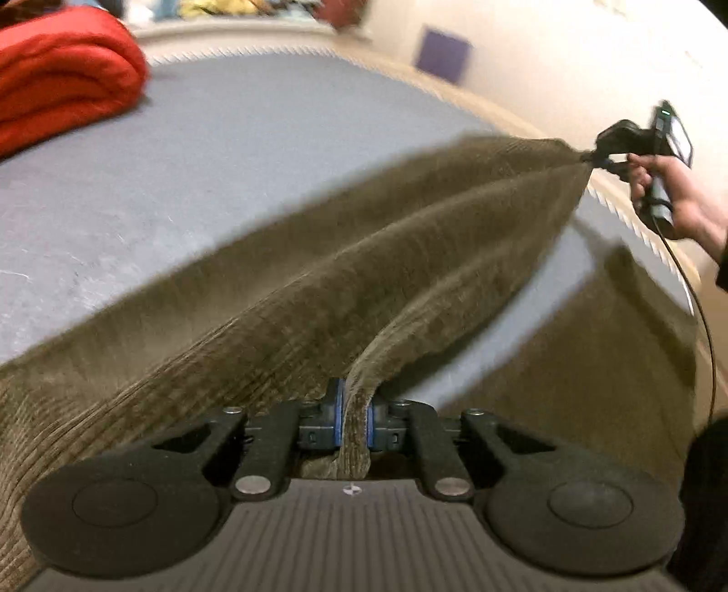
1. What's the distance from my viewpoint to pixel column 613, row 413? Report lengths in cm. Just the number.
21.7
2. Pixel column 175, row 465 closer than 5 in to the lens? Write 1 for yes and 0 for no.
1
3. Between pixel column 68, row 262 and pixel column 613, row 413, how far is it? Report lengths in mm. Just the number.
497
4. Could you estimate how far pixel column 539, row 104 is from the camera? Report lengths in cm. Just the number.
96.8
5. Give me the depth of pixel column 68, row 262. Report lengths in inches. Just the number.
8.8
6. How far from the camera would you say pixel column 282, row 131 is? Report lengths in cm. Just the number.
46.5
